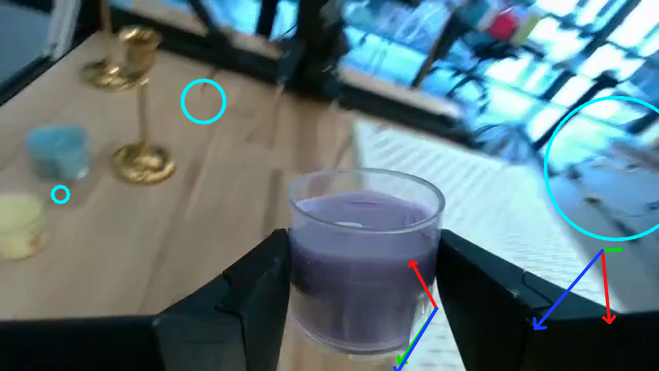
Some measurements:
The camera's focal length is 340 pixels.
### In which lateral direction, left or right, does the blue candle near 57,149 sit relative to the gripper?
Left.

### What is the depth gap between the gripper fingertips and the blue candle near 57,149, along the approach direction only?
22.8 centimeters.

